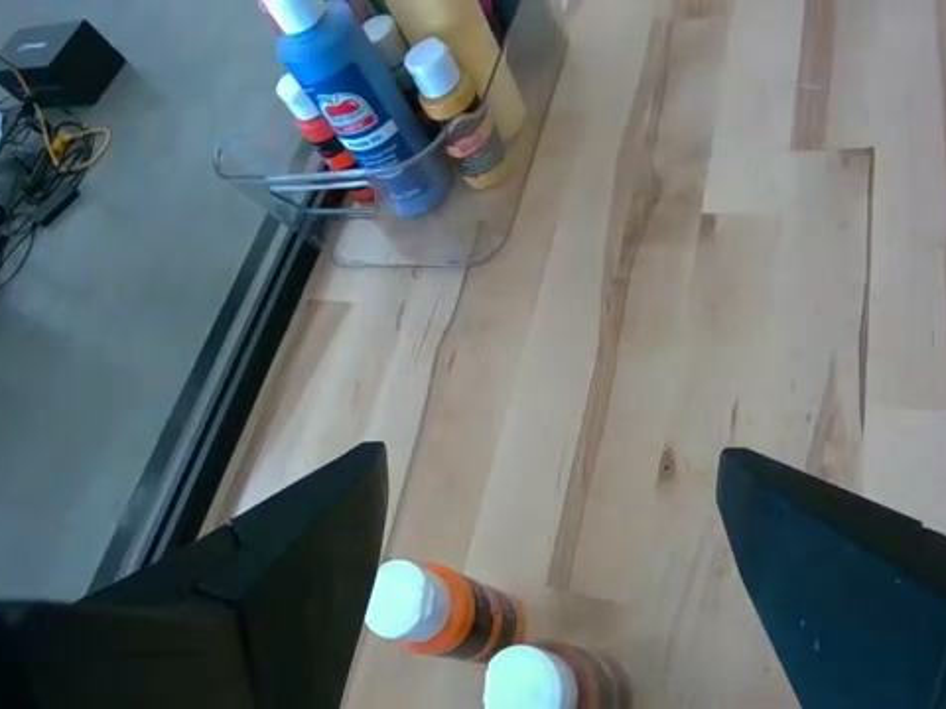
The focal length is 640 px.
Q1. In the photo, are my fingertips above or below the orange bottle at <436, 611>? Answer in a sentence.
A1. The fingertips appear above the orange bottle at <436, 611> in the photo.

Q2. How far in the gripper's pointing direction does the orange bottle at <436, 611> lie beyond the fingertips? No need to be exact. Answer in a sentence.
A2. To be level with the orange bottle at <436, 611>, the gripper must still advance 9 centimeters.

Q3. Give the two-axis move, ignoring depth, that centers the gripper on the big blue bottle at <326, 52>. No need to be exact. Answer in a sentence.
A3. To line the gripper up with the big blue bottle at <326, 52>, it should move 10 centimeters left and 10 centimeters up.

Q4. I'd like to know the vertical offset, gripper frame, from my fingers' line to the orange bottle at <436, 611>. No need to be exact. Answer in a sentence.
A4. In the end effector frame, the vertical misalignment between the approach axis and the orange bottle at <436, 611> is 11 centimeters down.

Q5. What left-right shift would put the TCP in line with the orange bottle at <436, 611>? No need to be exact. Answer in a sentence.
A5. The lateral shift required before the jaws line up with the orange bottle at <436, 611> is 3 centimeters left.

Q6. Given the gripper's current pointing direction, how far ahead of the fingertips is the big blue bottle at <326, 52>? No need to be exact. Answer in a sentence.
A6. Projected onto the approach axis, the distance from the fingertips to the big blue bottle at <326, 52> comes to 28 centimeters.

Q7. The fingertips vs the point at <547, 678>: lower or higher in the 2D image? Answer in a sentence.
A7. The fingertips are higher in the 2D image.

